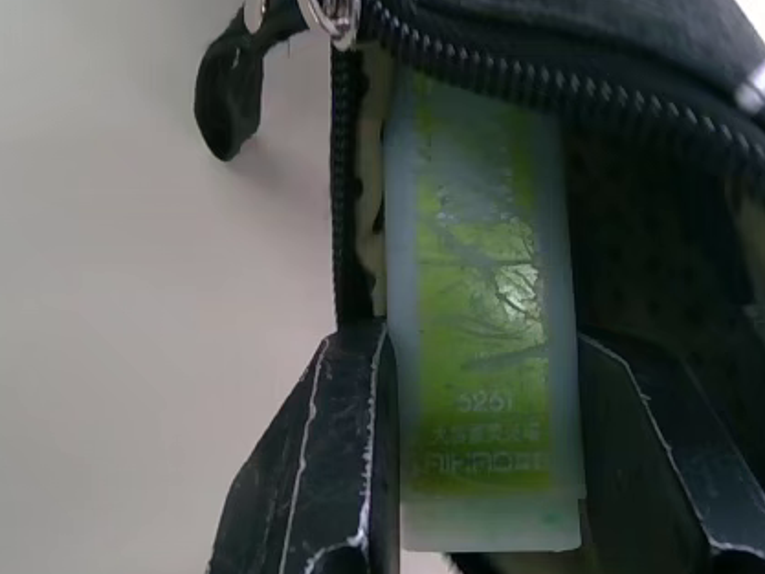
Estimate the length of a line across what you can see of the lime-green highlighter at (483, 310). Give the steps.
Actual span ≈ 2.3 cm
Opposite edges: (387, 316), (572, 306)
Span in pixels = √((572 − 387)² + (316 − 306)²) = 185 px
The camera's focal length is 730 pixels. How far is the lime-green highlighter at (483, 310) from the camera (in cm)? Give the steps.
Distance from the camera = focal length × actual span / span in pixels = 730 × 2.3 / 185 = 9.1 cm
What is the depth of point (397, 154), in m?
0.09
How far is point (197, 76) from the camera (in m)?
0.15
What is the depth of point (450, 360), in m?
0.09
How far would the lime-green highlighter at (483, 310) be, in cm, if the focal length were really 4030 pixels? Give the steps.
Distance from the camera = focal length × actual span / span in pixels = 4030 × 2.3 / 185 = 50.1 cm
